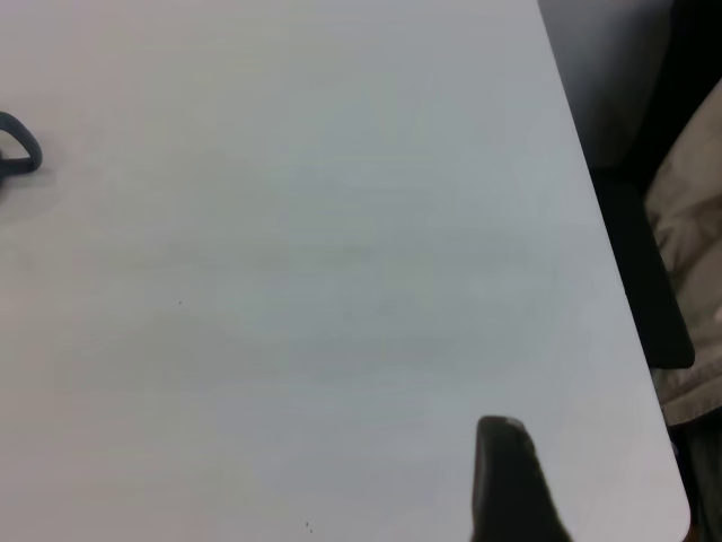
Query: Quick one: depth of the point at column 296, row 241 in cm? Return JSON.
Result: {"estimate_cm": 55.2}
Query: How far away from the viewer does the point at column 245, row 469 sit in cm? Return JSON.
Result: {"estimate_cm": 46.2}
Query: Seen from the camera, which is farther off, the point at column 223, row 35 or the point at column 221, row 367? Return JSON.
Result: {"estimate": "point at column 223, row 35"}
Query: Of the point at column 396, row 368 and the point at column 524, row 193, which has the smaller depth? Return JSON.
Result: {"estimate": "point at column 396, row 368"}
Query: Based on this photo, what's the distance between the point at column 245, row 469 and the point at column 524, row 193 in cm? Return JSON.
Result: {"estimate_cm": 31.9}
